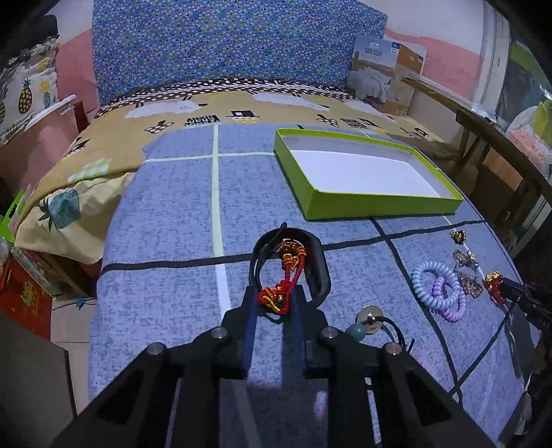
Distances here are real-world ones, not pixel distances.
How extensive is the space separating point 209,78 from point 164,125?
0.780 metres

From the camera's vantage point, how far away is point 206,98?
74.0cm

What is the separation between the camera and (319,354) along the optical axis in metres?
0.068

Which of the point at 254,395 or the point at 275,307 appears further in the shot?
the point at 275,307

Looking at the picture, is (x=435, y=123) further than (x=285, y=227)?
Yes

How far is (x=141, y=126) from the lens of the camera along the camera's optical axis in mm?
497

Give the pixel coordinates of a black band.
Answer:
(312,262)

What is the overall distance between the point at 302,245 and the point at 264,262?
0.103 feet

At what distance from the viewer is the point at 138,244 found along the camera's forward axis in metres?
0.153

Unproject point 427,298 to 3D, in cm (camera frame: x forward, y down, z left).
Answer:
(14.0, 5.2, -13.1)

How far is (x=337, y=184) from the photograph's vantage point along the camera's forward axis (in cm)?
24.3

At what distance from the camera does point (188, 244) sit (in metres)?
0.162

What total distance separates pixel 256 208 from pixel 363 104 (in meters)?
1.302

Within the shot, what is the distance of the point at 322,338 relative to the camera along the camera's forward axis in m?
0.073

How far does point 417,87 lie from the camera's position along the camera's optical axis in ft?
1.379

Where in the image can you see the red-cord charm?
(281, 293)

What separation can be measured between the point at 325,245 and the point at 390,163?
25.5 centimetres

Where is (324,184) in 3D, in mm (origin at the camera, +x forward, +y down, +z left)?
(239, -62, -60)
